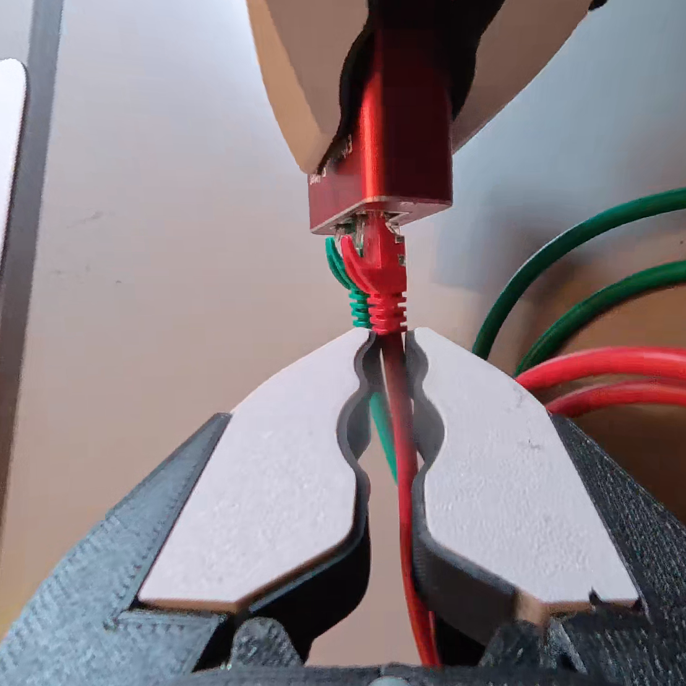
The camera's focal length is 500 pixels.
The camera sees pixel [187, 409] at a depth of 26.9 cm.
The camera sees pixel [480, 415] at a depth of 9.2 cm.
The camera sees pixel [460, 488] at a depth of 7.7 cm.
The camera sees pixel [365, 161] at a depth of 11.4 cm.
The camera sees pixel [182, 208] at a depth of 28.7 cm.
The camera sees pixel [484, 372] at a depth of 10.5 cm.
